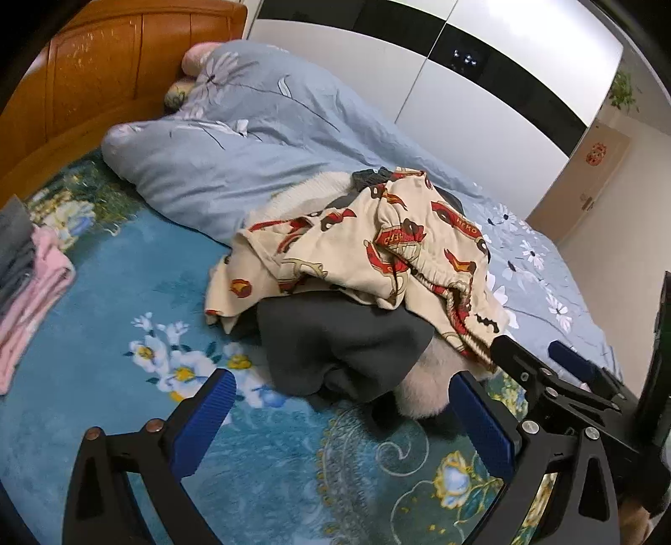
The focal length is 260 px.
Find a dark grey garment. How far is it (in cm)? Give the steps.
Position in the image: (329, 347)
Edge pixels: (267, 355), (433, 335)
Size in the image = √((433 - 267)² + (355 - 335)²) = 167 px
Real size ≈ 17.6 cm
Depth = focal length · real size / size in the image = 260 · 17.6 / 167 = 27.4 cm
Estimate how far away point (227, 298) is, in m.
0.293
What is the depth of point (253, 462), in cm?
22.9
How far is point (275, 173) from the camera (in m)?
0.454
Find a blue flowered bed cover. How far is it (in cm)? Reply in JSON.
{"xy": [126, 345], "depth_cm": 25.5}
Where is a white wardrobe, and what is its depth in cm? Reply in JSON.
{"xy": [497, 122], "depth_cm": 100.3}
